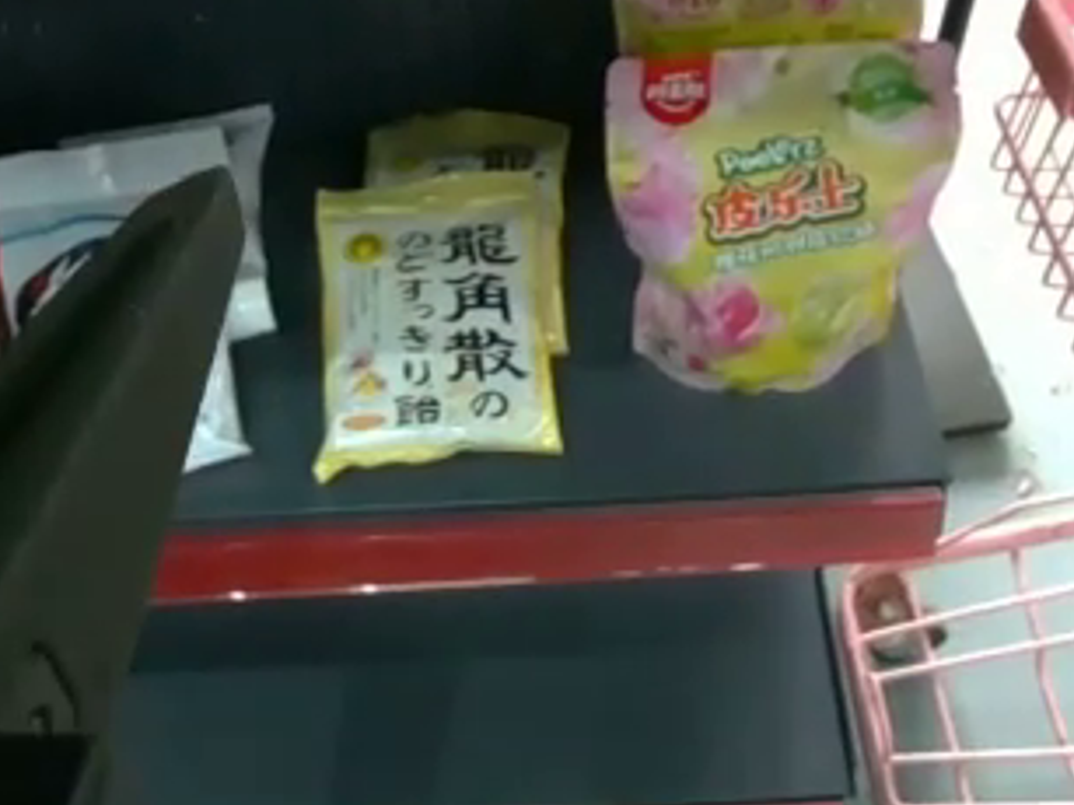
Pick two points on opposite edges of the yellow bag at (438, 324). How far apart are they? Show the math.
True size ≈ 12.1 cm
Endpoints: (323, 333), (539, 317)
Size in pixels = √((539 − 323)² + (333 − 317)²) = 217 px
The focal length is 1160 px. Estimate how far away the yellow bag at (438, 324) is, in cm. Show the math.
Depth = focal length × true size ÷ size in pixels = 1160 × 12.1 ÷ 217 = 64.7 cm
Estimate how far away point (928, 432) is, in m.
0.633
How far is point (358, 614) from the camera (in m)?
0.967
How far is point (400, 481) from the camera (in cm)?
61.3
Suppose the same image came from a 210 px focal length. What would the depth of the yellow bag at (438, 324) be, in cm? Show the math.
Depth = focal length × true size ÷ size in pixels = 210 × 12.1 ÷ 217 = 11.7 cm
